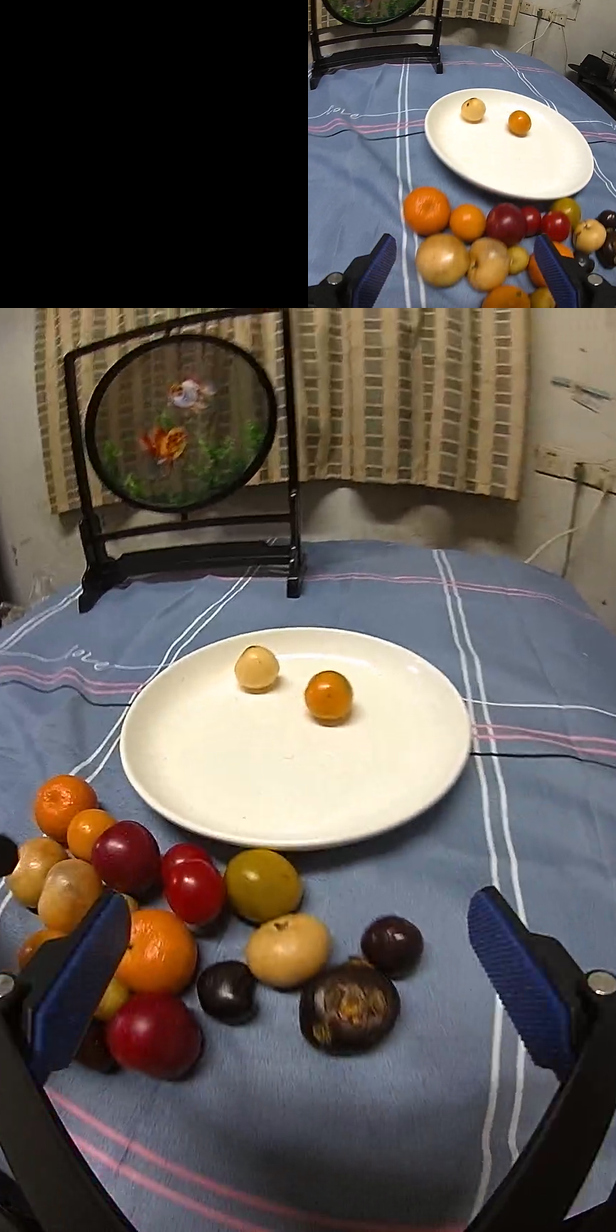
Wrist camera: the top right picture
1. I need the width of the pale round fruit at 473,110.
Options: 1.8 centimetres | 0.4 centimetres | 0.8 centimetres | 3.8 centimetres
3.8 centimetres
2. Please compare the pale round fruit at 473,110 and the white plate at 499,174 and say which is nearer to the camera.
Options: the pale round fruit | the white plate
the white plate
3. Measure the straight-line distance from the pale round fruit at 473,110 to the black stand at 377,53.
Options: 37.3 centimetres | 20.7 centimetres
37.3 centimetres
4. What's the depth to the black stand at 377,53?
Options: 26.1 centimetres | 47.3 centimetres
47.3 centimetres
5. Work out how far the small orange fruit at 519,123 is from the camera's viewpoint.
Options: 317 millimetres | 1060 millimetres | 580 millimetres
317 millimetres
